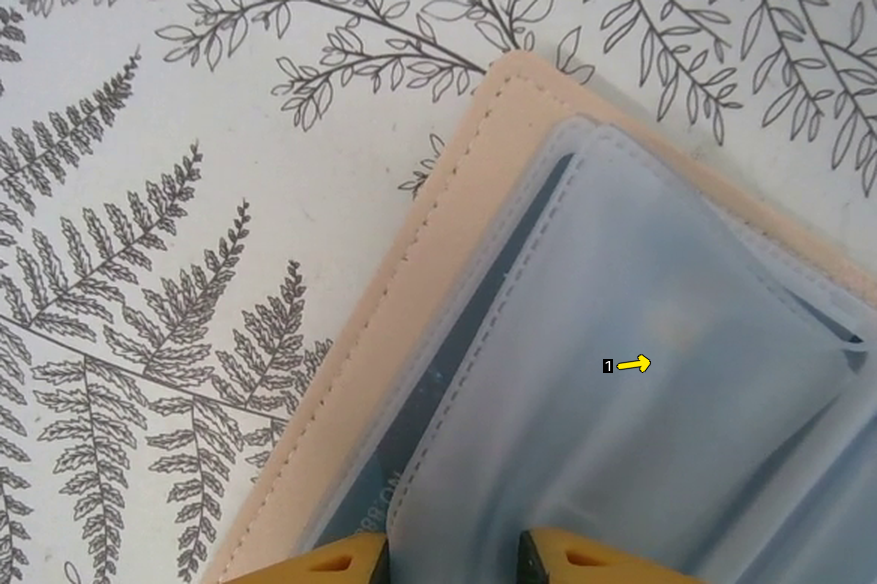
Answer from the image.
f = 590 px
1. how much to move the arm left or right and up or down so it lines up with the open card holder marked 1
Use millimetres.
Slide 28 millimeters to the right and 31 millimeters up.
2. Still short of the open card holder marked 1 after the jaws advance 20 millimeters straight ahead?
no
